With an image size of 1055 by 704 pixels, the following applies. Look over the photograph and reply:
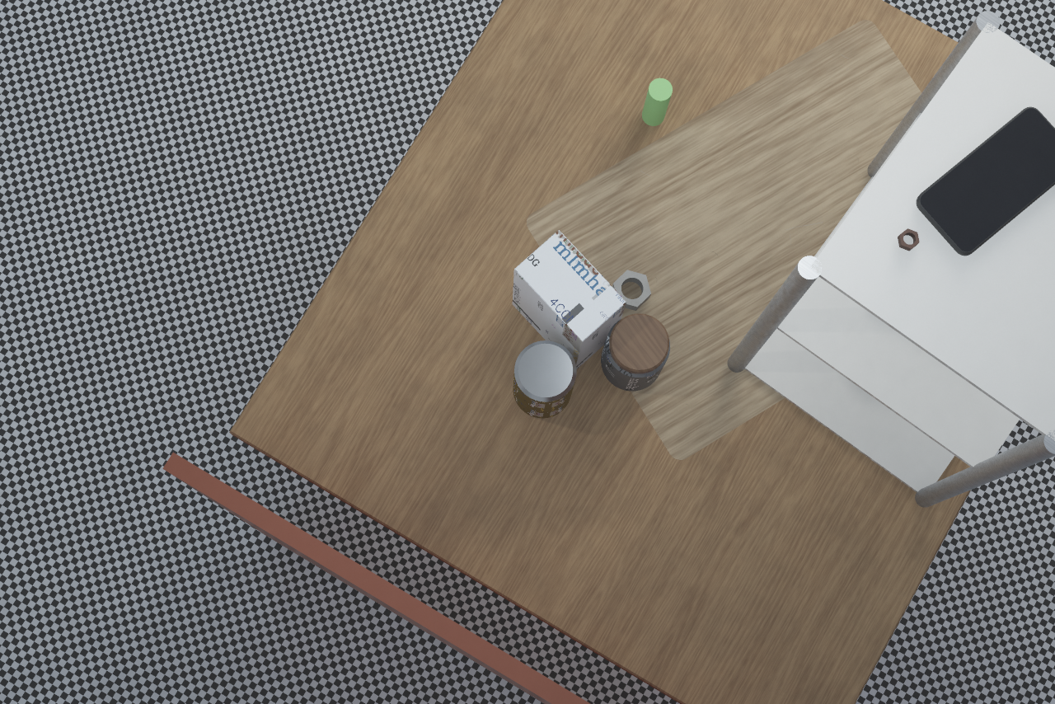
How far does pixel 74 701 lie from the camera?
2.50m

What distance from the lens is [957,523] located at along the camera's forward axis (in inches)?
101.58

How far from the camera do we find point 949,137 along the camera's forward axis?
1505mm

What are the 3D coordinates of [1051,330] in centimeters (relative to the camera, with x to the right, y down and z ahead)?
(45.4, -1.9, 147.3)

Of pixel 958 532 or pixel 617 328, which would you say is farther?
pixel 958 532

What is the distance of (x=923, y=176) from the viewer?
4.913 ft

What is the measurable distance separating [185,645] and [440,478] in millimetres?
808

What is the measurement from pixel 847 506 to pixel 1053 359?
0.47 metres

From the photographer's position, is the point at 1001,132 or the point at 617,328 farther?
the point at 617,328

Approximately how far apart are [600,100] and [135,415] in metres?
0.99

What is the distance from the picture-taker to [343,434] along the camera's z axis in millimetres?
1900

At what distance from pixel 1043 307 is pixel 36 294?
1661 millimetres

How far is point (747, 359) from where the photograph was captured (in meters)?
1.85

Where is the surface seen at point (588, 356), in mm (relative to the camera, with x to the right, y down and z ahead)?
(68, 5, 1899)

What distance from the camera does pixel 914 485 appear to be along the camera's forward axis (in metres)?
1.90

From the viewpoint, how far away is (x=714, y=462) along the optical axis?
6.239 ft

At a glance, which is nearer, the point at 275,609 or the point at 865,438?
the point at 865,438
